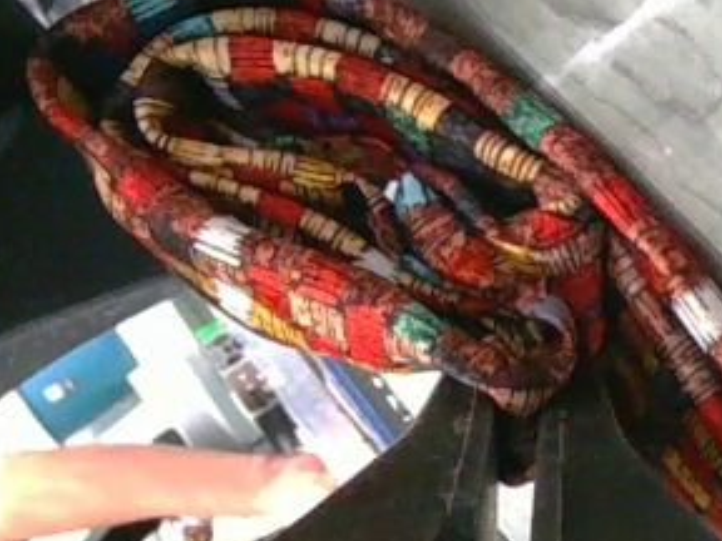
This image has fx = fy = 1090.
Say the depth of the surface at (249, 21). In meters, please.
0.146m.
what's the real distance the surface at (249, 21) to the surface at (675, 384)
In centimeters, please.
7.2cm.
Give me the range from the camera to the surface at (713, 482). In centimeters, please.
12.2cm.
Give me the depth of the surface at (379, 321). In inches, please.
4.8in.
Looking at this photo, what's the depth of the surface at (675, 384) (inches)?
4.8in.
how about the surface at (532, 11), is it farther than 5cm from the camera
Yes.
